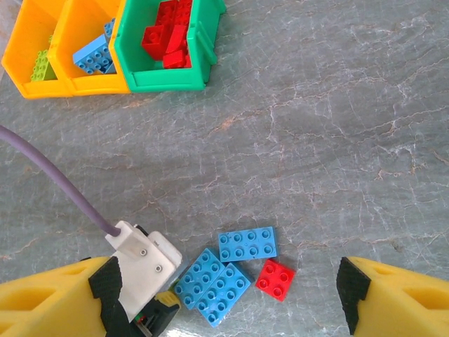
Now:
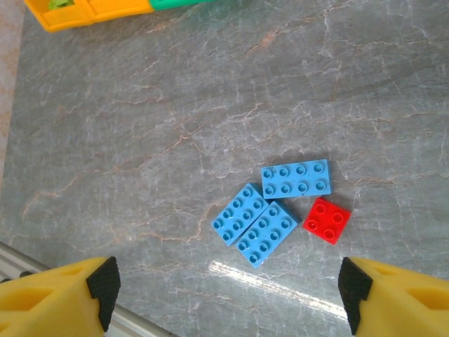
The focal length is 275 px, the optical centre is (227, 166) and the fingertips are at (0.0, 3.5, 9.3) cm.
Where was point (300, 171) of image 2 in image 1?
[251, 236]
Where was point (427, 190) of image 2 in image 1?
[352, 252]
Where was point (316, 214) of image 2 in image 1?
[267, 274]
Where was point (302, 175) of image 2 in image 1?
[253, 241]
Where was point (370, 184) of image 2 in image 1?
[310, 247]
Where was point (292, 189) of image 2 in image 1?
[245, 253]
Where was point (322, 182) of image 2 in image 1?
[269, 246]
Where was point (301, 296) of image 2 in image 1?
out of view
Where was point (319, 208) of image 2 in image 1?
[269, 269]
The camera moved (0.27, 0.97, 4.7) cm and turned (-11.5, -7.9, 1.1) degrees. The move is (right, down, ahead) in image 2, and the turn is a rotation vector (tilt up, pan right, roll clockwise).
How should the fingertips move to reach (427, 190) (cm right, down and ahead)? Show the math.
In image 1: (352, 252)
Lens distortion: small
Without the rotation = (352, 252) rotated by (11.5, 7.9, -1.1) degrees = (396, 195)
Parallax in x = 396 - 427 = -31 px
Pixels from centre = 396 - 227 = 169 px
Depth = (focal length * move right - pixels from centre * move ahead) / parallax = (275 * 0.27 - 169 * 4.7) / (-31) = (74.25 - 794.3) / (-31) = -720.05 / (-31) = 23.2 cm
Right of the camera ~ 17.1 cm
Down from the camera ~ 2.1 cm
Offset = (right, down, depth) - fingertips = (17.1, 2.1, 23.2) - (0.0, 3.5, 9.3) = (17.1, -1.4, 13.9) cm
Between the fingers? no
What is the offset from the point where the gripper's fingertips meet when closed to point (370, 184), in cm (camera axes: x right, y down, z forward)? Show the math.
In image 1: (310, 247)
Lens distortion: small
Without the rotation = (310, 247) rotated by (11.5, 7.9, -1.1) degrees = (350, 190)
Parallax in x = 350 - 370 = -20 px
Pixels from centre = 350 - 227 = 123 px
Depth = (focal length * move right - pixels from centre * move ahead) / parallax = (275 * 0.27 - 123 * 4.7) / (-20) = (74.25 - 578.1) / (-20) = -503.85 / (-20) = 25.2 cm
Right of the camera ~ 13.3 cm
Down from the camera ~ 1.7 cm
Offset = (right, down, depth) - fingertips = (13.3, 1.7, 25.2) - (0.0, 3.5, 9.3) = (13.3, -1.8, 15.9) cm
Between the fingers? no
